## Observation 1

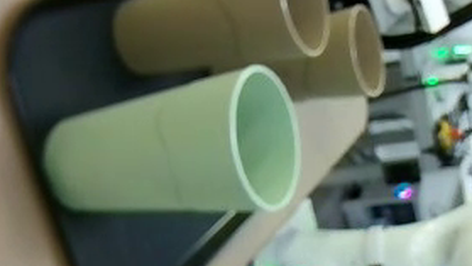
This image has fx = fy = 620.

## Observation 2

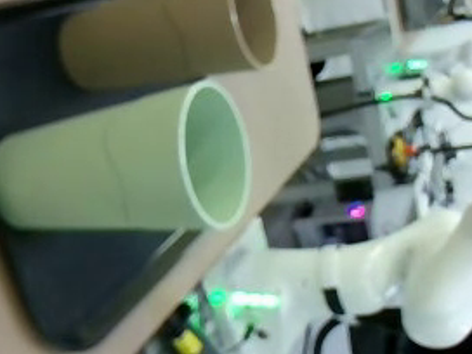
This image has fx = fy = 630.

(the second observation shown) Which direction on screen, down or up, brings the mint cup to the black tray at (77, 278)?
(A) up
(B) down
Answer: B
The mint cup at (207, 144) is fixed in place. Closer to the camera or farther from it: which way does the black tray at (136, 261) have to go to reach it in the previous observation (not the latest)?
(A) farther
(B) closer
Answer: B
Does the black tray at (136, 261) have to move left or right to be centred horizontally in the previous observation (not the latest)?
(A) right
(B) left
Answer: A
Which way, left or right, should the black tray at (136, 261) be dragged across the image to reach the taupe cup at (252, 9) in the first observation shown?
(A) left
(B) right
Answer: B
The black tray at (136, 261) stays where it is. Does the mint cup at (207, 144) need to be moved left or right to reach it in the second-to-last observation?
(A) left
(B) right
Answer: A
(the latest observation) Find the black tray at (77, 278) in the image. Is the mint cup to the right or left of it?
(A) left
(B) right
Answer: B
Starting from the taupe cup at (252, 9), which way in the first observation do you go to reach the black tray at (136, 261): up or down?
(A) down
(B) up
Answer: A
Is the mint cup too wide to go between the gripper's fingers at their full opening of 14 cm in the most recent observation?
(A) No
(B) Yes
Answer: A
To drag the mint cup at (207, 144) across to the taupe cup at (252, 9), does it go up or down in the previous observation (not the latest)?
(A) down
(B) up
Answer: B
